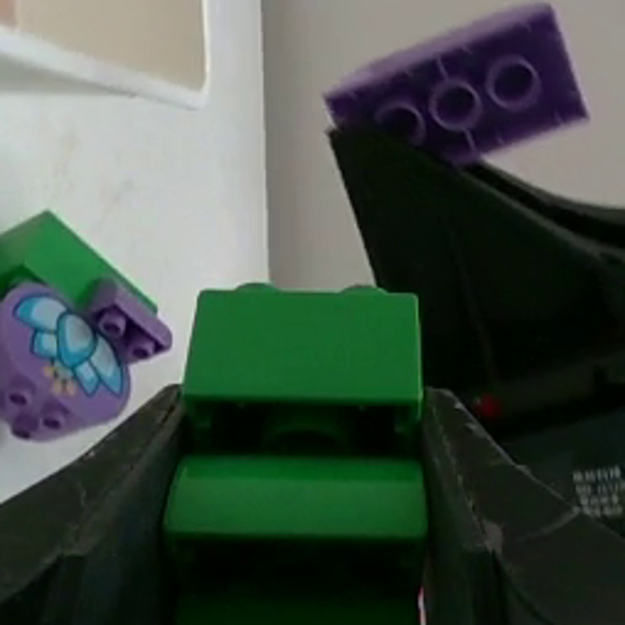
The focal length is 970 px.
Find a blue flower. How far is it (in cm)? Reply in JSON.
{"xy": [84, 362], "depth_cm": 35.3}
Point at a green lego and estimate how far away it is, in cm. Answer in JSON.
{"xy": [45, 252], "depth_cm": 35.5}
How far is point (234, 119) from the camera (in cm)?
69.1
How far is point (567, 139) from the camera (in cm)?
78.8
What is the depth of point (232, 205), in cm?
68.2
